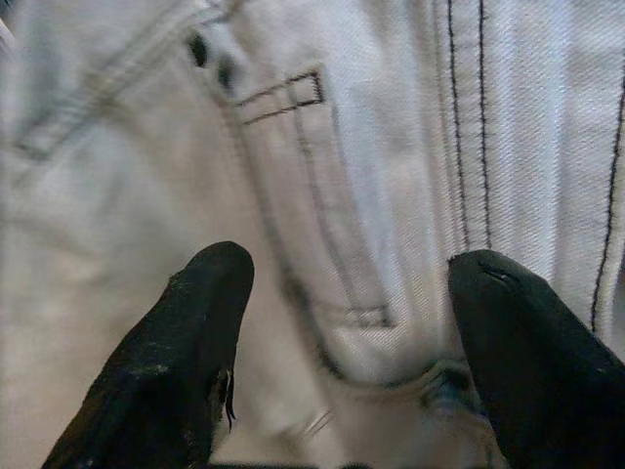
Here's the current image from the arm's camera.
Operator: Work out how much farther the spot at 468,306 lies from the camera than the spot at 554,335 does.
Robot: around 0.025 m
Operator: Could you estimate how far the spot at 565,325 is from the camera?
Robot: around 0.064 m
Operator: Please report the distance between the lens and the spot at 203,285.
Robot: around 0.073 m
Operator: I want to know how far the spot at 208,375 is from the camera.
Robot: around 0.068 m
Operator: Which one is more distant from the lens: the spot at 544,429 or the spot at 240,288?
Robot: the spot at 240,288
